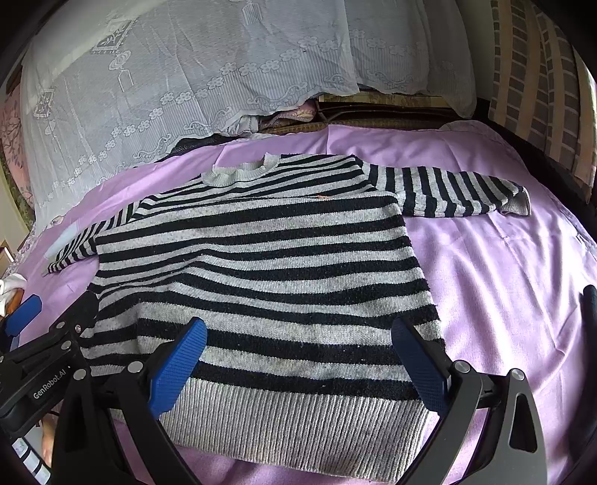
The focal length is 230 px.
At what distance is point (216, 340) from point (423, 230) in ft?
0.738

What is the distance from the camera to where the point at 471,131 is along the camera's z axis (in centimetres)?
39.1

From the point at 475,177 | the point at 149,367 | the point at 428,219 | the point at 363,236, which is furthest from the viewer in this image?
the point at 475,177

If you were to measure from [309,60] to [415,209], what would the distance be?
0.502 meters

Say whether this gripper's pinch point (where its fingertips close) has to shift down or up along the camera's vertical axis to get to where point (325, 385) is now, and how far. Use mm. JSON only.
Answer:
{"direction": "down", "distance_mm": 38}

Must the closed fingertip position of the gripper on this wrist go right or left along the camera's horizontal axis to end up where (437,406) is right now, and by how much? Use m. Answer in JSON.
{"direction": "right", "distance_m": 0.051}

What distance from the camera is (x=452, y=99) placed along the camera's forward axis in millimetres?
475

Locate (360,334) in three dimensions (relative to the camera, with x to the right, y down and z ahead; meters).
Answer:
(0.038, 0.051, 0.135)

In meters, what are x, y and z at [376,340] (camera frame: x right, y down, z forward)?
(0.047, 0.054, 0.131)

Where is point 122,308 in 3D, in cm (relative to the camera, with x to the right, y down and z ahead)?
(-15.3, 4.7, 15.1)

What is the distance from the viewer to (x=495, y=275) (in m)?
0.166

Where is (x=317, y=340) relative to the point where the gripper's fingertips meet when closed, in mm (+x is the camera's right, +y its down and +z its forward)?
(9, 16, 4)

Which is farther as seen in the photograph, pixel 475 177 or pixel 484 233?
pixel 475 177

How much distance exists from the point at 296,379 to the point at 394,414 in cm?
6.1

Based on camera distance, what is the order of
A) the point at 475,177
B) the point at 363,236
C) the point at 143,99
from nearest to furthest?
the point at 363,236 → the point at 475,177 → the point at 143,99

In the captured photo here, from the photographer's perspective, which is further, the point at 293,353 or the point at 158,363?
the point at 293,353

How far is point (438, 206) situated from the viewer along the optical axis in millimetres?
241

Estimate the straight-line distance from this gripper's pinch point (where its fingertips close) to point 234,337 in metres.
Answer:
0.046

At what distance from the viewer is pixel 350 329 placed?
0.138m

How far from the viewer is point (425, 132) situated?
1.299ft

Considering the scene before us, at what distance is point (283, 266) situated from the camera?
0.183 meters

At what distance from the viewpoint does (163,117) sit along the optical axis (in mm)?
525

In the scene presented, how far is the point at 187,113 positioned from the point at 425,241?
699mm

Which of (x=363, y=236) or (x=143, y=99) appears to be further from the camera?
(x=143, y=99)

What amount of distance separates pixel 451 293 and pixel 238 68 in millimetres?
678

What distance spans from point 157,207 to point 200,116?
0.422 meters

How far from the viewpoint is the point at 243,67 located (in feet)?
1.491
